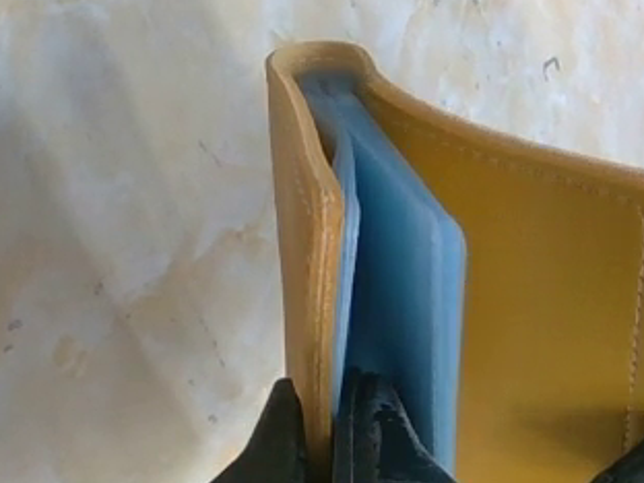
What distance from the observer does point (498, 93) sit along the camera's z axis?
35.4 centimetres

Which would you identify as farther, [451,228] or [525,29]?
[525,29]

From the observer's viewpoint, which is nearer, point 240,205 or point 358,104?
point 358,104

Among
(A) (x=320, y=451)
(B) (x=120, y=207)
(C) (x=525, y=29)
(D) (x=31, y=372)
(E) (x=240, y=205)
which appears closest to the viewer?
(A) (x=320, y=451)

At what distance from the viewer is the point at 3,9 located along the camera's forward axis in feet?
0.612

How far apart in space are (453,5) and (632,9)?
19.4cm

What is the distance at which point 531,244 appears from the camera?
134 millimetres

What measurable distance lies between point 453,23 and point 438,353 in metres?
0.232

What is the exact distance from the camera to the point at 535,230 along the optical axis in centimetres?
13.3

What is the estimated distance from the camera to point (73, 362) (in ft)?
0.636

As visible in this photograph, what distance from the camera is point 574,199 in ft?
0.425

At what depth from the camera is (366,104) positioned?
136mm

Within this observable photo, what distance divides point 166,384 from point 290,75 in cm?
10.2

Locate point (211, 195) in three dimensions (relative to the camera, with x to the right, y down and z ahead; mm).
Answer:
(-28, -12, 229)

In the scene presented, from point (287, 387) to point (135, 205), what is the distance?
0.090 metres

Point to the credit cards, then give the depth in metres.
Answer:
[409, 281], 0.120 metres

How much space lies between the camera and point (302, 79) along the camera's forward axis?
0.137 metres

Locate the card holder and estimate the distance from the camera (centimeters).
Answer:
[533, 333], 14.1 centimeters

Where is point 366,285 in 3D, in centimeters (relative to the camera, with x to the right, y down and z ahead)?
(0.6, 0.6, 12.6)
